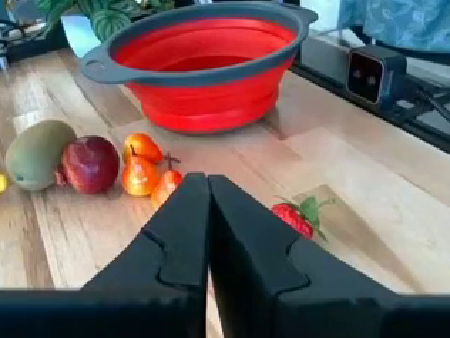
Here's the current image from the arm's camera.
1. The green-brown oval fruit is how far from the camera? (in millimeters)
391
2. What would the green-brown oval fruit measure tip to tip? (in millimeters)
65
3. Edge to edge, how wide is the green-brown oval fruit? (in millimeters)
43
